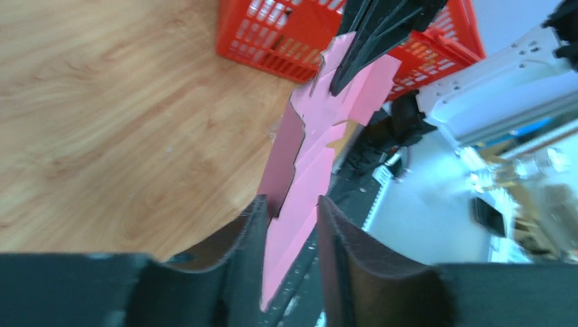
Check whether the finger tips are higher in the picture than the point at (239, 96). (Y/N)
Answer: N
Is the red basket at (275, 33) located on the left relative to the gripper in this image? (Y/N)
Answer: Y
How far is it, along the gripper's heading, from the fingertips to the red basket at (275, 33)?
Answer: 14.0 in
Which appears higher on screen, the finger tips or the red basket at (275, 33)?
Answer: the red basket at (275, 33)
